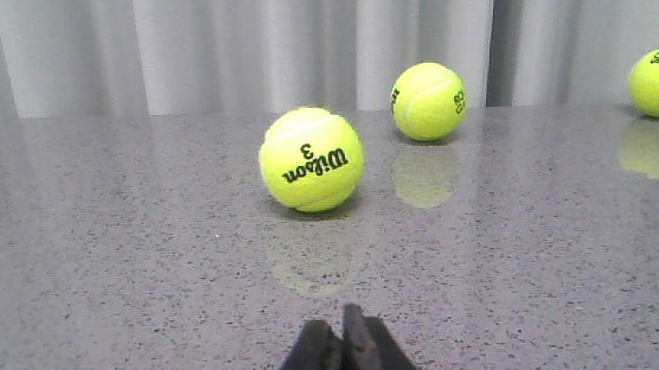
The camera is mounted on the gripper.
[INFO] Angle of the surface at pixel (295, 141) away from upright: 48°
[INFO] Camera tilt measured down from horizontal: 21°
